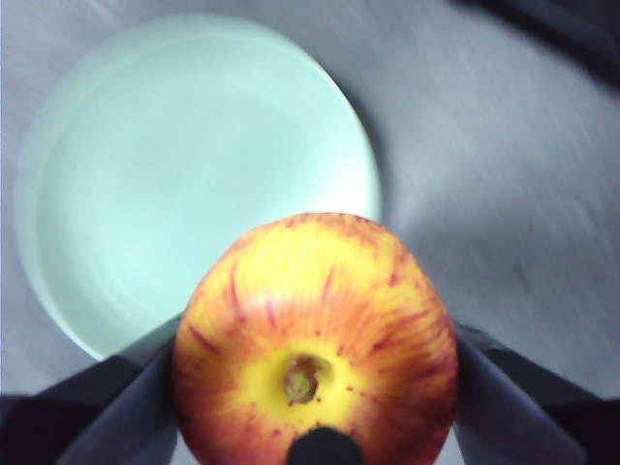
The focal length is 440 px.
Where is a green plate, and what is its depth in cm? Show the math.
Position in the image: (199, 130)
Endpoints: (18, 244), (333, 83)
Size in pixels = √((333 − 18)² + (244 − 83)²) = 354 px
Physical size ≈ 22.0 cm
Depth = focal length × physical size / size in pixels = 440 × 22.0 / 354 = 27.3 cm
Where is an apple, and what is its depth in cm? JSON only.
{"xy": [317, 325], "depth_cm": 8.8}
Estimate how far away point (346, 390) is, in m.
0.090
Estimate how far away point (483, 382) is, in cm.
9.7
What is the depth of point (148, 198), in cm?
27.2
